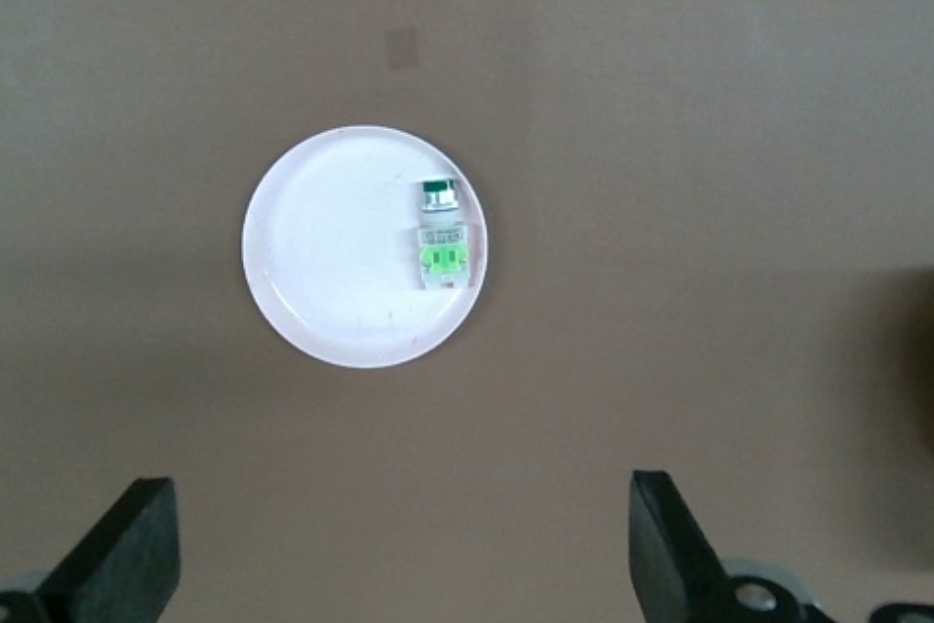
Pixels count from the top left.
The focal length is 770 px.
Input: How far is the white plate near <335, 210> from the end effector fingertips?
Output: Looks like 17 inches.
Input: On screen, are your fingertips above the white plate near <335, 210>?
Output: No.
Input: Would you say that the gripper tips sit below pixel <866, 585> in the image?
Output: No.
